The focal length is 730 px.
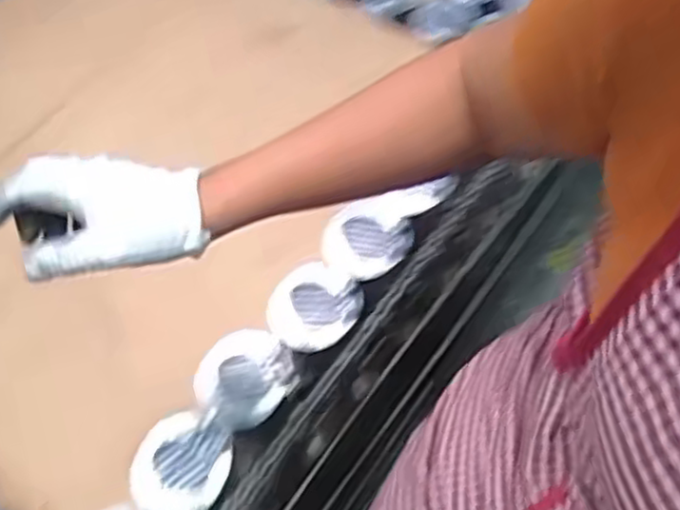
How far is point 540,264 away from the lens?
1237 mm

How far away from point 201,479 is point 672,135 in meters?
0.552

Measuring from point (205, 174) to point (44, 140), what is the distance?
1.684 ft

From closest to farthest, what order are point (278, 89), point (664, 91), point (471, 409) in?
1. point (664, 91)
2. point (471, 409)
3. point (278, 89)

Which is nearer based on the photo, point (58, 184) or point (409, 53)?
point (58, 184)

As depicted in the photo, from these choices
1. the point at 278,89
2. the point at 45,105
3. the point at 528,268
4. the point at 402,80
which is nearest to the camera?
the point at 402,80

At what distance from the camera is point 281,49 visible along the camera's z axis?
1047 millimetres

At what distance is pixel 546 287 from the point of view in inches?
49.64

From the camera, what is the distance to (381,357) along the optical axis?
2.947 feet

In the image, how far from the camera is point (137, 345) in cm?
97.0

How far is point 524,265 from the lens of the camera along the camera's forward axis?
122.3cm

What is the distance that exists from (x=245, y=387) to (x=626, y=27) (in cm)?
55.0

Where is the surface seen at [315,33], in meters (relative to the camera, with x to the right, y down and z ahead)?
(-0.036, -0.325, 1.074)

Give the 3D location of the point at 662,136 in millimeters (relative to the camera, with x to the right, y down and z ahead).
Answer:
(112, -41, 255)

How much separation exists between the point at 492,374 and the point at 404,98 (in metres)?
0.202

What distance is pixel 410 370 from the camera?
0.933 metres

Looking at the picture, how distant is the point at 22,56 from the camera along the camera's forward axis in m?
1.308

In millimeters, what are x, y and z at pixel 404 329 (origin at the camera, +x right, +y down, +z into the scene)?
(81, 93, 909)

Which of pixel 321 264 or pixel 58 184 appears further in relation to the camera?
pixel 321 264

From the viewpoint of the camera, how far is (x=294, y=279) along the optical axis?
2.512 feet

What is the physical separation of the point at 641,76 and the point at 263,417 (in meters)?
0.538

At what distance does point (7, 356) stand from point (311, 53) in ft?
1.884
